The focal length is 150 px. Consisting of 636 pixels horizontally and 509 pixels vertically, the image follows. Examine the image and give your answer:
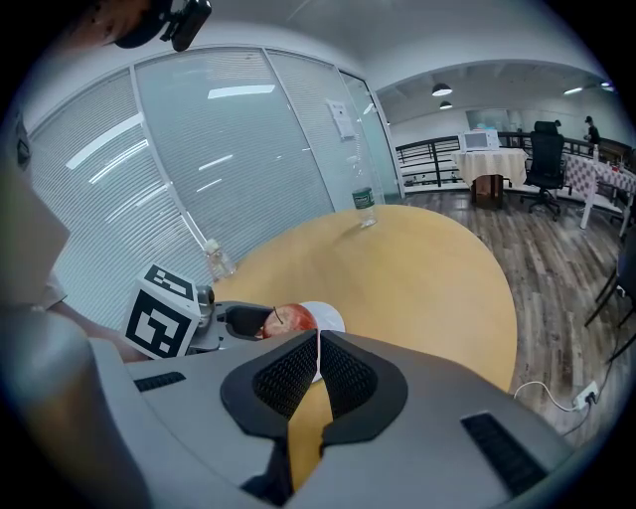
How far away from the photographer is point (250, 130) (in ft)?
2.588

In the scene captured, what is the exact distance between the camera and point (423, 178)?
8.249 ft

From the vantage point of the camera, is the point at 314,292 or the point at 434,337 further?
the point at 314,292

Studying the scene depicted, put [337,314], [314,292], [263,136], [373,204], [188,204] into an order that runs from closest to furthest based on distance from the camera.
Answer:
[337,314]
[314,292]
[373,204]
[188,204]
[263,136]

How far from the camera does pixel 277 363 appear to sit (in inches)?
2.51

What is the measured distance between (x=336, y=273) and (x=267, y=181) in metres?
0.896

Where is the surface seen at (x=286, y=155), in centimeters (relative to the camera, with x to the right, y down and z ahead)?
(-24.2, -75.2, 99.9)

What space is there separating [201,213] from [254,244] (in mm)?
378

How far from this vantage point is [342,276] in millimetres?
336

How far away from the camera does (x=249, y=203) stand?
885 mm

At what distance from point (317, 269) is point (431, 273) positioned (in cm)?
26.7

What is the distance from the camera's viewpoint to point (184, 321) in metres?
0.110

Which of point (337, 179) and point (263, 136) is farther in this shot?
point (337, 179)

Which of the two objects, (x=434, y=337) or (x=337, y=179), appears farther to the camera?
(x=337, y=179)

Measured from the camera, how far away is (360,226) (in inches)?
20.65

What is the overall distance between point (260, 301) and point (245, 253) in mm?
635

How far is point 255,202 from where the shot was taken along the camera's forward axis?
2.988 ft

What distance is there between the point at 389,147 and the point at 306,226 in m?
2.628

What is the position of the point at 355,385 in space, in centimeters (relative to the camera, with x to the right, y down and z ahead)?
(1.8, 6.6, 6.1)

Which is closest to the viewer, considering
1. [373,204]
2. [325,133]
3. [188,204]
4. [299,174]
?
[373,204]

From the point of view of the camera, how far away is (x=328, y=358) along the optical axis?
0.086 meters

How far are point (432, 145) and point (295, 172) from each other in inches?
106.15

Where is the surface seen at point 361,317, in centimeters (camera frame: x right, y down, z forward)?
(6.9, 10.2, 22.9)
